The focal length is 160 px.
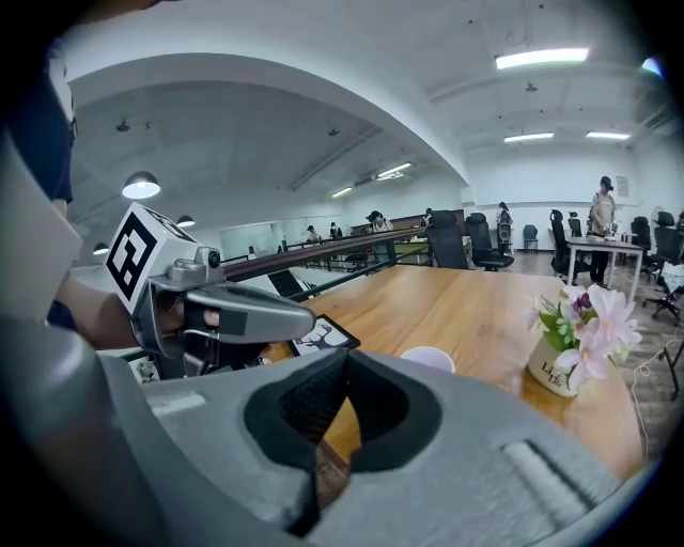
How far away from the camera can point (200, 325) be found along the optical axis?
0.316ft

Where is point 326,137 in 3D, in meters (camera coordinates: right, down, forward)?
(-0.476, -3.129, 3.190)

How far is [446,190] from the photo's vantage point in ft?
15.215

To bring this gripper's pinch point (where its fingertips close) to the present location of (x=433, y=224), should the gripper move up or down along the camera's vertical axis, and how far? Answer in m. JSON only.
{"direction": "up", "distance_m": 0.451}

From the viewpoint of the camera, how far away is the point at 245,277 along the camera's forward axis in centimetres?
61.8

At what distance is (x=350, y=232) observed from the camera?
6.204 meters

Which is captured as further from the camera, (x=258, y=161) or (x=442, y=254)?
(x=258, y=161)

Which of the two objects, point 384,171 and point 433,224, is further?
point 384,171

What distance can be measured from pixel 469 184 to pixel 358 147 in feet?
11.841

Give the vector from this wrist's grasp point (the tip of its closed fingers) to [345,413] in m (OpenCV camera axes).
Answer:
(0.006, 0.190, 0.111)

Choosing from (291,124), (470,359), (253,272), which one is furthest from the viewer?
(291,124)

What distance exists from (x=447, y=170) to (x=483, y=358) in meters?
3.976

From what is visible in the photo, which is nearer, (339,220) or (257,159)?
(257,159)

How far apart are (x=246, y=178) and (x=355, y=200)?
4.029m

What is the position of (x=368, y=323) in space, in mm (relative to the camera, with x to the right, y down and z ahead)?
(66, 166, 479)

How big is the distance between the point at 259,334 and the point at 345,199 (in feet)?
21.924

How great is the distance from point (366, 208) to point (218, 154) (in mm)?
5116

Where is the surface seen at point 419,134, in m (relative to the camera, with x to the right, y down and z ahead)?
(0.948, -1.761, 1.632)

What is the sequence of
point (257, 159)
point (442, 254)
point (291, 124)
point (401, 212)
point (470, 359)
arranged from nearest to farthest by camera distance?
point (470, 359) < point (442, 254) < point (291, 124) < point (257, 159) < point (401, 212)

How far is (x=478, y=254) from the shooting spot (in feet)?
6.746

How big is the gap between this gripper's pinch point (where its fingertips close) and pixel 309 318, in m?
0.038

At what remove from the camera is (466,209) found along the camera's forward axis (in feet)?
14.248

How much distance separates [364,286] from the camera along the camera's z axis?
2.617 feet

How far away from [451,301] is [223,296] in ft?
2.049

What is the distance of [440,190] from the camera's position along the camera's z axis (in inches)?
187.40

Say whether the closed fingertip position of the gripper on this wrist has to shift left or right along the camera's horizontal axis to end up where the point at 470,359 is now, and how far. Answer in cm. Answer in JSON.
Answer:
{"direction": "right", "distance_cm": 26.5}

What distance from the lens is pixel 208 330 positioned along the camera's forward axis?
0.099 metres
